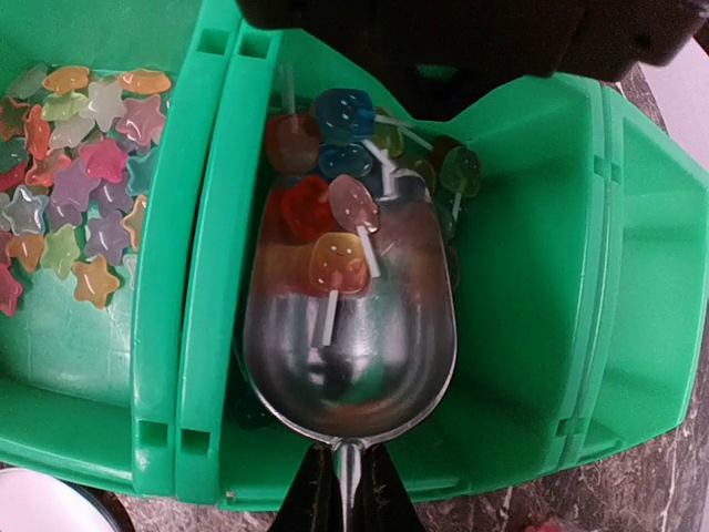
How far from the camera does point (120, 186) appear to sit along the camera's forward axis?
0.14m

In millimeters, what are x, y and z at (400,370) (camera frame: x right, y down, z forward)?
(15, 28, 100)

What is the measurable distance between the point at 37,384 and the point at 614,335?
317mm

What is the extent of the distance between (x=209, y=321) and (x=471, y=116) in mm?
127

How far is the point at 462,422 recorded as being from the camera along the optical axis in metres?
0.15

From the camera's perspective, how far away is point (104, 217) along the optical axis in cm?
13.9

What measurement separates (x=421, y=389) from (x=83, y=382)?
139 millimetres

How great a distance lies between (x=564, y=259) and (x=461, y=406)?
79mm

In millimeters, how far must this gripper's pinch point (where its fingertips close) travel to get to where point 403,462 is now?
59

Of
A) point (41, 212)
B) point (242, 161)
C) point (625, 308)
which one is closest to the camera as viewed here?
point (242, 161)

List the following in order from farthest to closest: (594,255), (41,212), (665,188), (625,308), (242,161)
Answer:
(625,308) → (665,188) → (41,212) → (594,255) → (242,161)

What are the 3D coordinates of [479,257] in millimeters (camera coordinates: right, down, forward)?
(59, -4, 160)

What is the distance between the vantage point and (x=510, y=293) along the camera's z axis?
0.14 meters

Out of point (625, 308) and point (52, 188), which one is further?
point (625, 308)

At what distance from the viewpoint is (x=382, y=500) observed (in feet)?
0.20

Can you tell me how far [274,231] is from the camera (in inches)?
4.68

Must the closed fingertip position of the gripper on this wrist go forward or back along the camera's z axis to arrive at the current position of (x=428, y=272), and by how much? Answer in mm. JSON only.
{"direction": "forward", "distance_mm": 20}

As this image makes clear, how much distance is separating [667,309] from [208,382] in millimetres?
231

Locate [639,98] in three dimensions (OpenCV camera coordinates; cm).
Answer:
(30.3, -17.3, 28.1)

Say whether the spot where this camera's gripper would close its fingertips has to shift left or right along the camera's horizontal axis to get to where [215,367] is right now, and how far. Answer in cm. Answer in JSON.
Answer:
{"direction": "left", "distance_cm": 2.7}

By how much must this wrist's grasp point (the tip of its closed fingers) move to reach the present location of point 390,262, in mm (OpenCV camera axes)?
(14, -53, 23)

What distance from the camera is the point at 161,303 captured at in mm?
72

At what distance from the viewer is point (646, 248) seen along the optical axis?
17.9 centimetres

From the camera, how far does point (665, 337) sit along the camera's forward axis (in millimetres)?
161

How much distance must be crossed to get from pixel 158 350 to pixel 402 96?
3.89 inches

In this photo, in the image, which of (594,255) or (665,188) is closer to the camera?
(594,255)

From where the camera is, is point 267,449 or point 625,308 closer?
point 267,449
